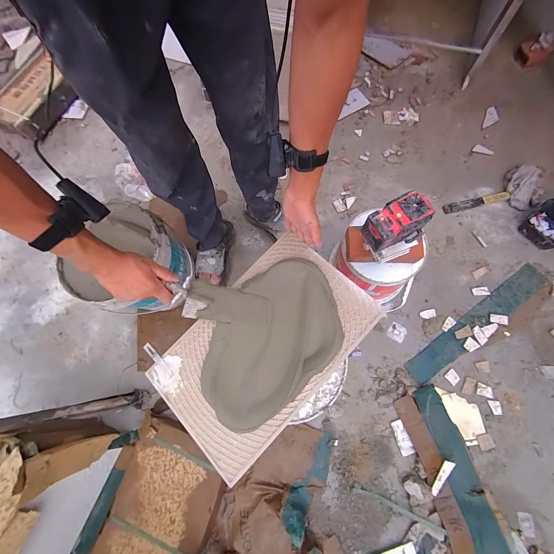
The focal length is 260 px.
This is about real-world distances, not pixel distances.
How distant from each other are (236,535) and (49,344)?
99.5cm

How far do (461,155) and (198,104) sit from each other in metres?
1.312

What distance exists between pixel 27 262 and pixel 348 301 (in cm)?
142.8

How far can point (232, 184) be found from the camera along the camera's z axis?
1.182 m

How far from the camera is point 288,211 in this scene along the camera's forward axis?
0.576 meters

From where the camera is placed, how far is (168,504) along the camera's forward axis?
2.596 ft

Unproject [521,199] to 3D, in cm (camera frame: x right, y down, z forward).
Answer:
(110.5, -35.1, 116.7)

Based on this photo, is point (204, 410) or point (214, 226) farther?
point (214, 226)

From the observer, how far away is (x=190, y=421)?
1.827ft

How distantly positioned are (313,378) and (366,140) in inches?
44.25

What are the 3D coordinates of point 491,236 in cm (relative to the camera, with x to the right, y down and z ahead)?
(93.5, -17.5, 112.5)

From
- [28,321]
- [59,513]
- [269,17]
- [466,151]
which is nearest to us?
[269,17]

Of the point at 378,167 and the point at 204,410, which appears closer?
the point at 204,410

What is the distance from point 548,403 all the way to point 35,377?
1.885 metres

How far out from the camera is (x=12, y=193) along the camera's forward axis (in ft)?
1.003

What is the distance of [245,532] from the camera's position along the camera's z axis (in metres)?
0.801

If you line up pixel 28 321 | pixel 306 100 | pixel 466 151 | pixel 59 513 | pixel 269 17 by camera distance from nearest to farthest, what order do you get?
1. pixel 306 100
2. pixel 269 17
3. pixel 59 513
4. pixel 28 321
5. pixel 466 151

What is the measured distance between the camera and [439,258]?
1064mm

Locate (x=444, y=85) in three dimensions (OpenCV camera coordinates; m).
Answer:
(0.825, -0.944, 1.272)

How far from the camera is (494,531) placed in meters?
0.760

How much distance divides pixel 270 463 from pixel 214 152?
50.96 inches

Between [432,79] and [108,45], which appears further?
[432,79]

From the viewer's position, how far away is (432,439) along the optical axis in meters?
0.832
